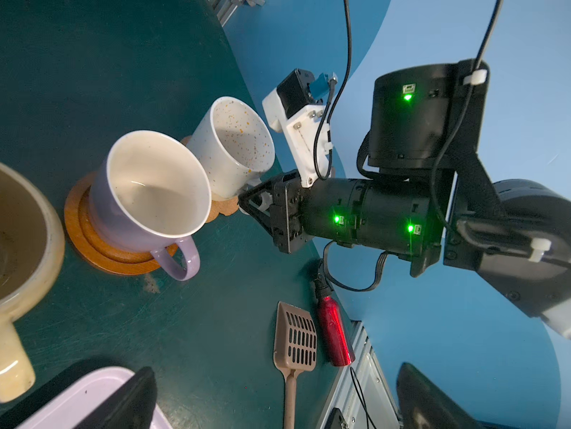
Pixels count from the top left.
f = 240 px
How much distance separates the camera from point (251, 308)? Tell me briefly.
=> Somewhere near 13.5 in.
Give an estimate of the distance between point (251, 308) and point (292, 83). Tell me briefly.
=> Around 10.7 in.
From this vantage point, how far off is point (292, 83)? Tell me briefly.
=> About 8.8 in from the camera.
I'm checking: point (319, 297) further than 43 in from the camera? Answer yes or no.
=> No
